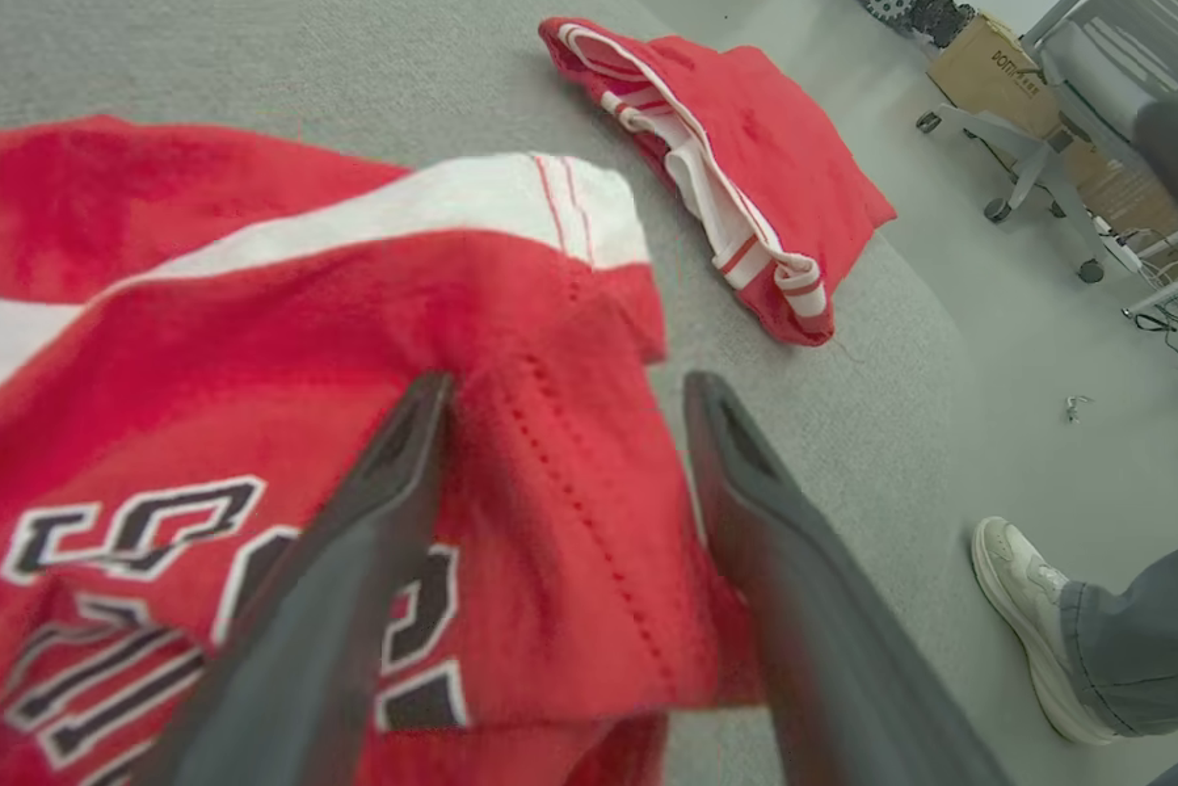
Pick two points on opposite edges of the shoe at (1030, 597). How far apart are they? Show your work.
True size ≈ 28.7 cm
Edge pixels: (990, 517), (1105, 743)
Size in the image = √((1105 − 990)² + (743 − 517)²) = 254 px
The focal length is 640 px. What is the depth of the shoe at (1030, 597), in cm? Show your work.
Distance = focal length × true size / size in the image = 640 × 28.7 / 254 = 72.3 cm
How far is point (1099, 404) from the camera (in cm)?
140.0
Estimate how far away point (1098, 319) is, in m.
1.721
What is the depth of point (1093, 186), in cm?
206.8
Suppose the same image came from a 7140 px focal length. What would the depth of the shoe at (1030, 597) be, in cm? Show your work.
Distance = focal length × true size / size in the image = 7140 × 28.7 / 254 = 806.8 cm
